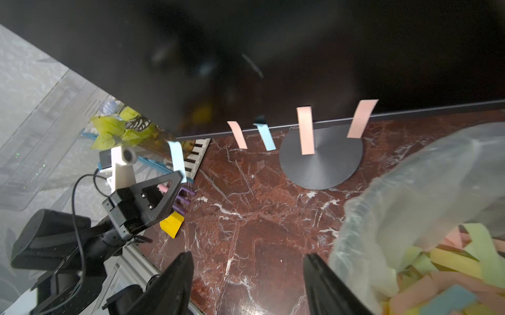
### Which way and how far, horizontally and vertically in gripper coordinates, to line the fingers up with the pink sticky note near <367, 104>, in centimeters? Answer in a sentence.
To line the gripper up with the pink sticky note near <367, 104> in its own frame, it should move 16 centimeters to the right and 4 centimeters up.

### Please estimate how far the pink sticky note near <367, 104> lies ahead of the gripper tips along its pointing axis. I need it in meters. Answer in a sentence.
The axial distance from the jaws to the pink sticky note near <367, 104> is 0.18 meters.

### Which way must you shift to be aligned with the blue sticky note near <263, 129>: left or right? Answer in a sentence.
With respect to the fingers, the blue sticky note near <263, 129> is located on the right.

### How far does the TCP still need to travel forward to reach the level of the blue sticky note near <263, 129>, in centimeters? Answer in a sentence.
The forward distance from the fingertips along the gripper's axis to the blue sticky note near <263, 129> is 26 centimeters.

